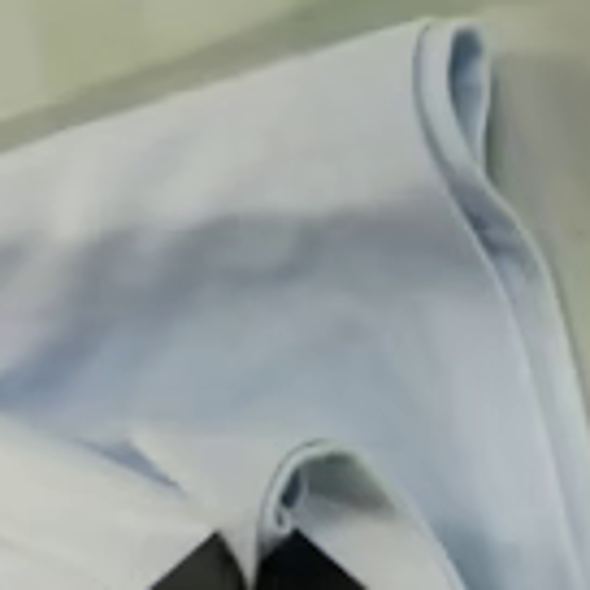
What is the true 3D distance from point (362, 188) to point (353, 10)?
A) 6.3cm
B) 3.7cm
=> B
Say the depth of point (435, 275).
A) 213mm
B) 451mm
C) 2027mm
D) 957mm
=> A
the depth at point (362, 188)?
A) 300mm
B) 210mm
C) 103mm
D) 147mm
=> B
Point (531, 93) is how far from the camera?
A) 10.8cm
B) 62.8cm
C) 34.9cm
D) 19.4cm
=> D
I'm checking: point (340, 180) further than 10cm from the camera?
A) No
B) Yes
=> B
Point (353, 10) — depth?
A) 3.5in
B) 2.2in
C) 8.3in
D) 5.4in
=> C
